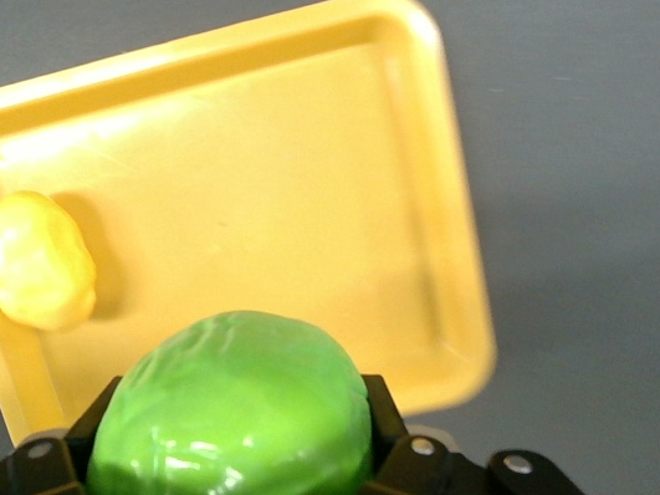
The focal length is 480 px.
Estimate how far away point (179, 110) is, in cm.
31.5
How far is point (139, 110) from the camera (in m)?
0.315
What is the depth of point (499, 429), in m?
0.348
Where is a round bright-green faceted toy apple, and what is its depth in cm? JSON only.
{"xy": [229, 422], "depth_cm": 10.7}
